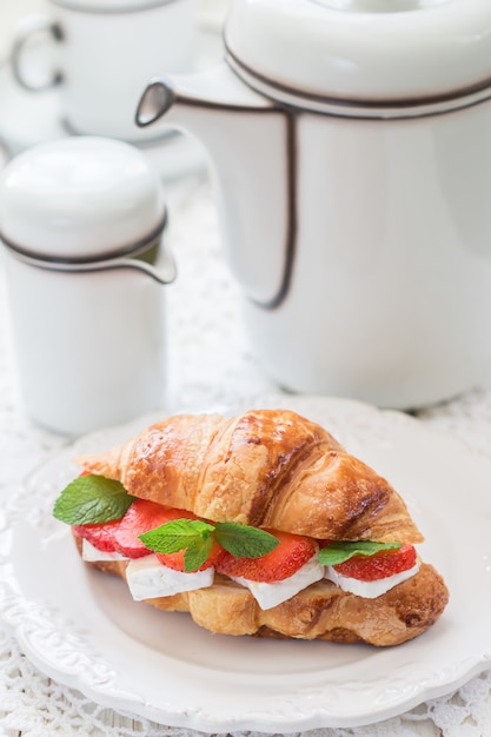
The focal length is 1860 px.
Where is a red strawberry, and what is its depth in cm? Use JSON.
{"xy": [271, 560], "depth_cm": 67.9}
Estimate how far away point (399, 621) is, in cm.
68.4
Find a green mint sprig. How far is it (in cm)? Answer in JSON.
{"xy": [205, 538], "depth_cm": 68.1}
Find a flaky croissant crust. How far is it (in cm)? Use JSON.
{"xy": [258, 476], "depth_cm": 68.2}
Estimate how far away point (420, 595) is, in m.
0.69
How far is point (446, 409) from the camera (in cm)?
83.5
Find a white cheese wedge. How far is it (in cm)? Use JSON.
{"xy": [283, 586], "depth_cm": 68.2}
